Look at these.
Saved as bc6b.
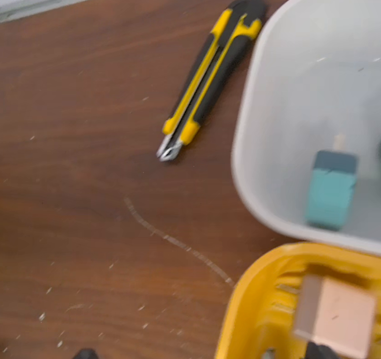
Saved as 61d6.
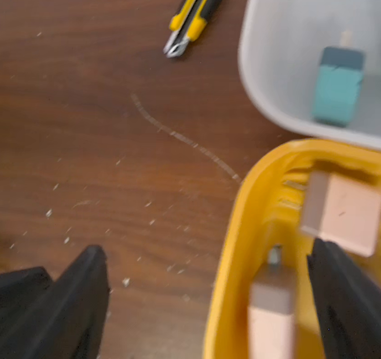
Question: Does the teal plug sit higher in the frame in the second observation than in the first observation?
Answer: Yes

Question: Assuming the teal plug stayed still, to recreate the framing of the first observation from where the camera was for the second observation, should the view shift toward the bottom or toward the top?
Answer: Toward the top

